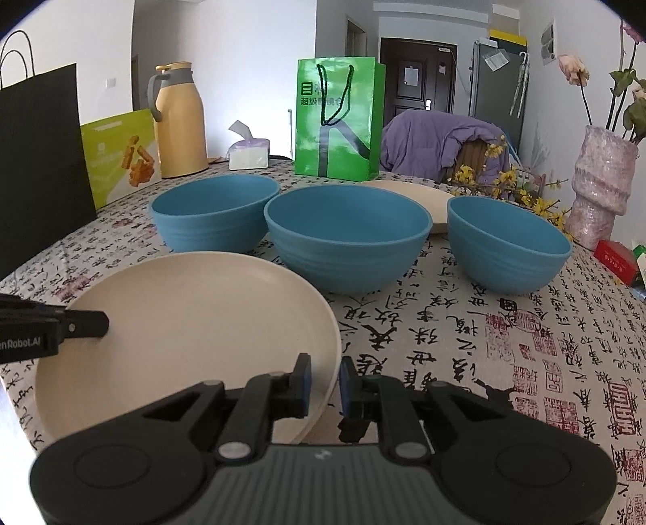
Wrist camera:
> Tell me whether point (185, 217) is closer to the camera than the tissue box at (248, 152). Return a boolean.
True
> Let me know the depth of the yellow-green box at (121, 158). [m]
0.533 m.
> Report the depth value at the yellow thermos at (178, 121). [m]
0.606 m.
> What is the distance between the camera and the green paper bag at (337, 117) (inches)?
21.9 in.
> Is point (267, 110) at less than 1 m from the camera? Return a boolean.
False
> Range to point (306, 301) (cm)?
19.3 cm.
